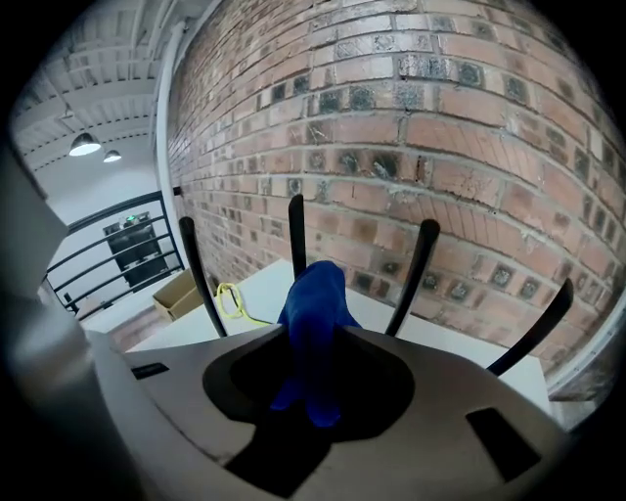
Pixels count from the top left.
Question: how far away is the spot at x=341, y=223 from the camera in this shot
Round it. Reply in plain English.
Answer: The distance between the lens and the spot at x=341, y=223 is 12 inches.

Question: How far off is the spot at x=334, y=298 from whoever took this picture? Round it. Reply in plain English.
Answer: Judging by eye, the spot at x=334, y=298 is 4 inches from the camera.

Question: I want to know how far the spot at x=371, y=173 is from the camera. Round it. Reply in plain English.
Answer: From the lens, the spot at x=371, y=173 is about 9 inches away.

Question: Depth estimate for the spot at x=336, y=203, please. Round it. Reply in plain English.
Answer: The estimated depth of the spot at x=336, y=203 from the camera is 12 inches.

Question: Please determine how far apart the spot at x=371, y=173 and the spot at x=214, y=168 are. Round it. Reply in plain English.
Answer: A string stretched from the spot at x=371, y=173 to the spot at x=214, y=168 would measure 27 inches.

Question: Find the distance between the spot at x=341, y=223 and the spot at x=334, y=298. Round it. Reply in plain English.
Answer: The vector from the spot at x=341, y=223 to the spot at x=334, y=298 has a length of 9 inches.

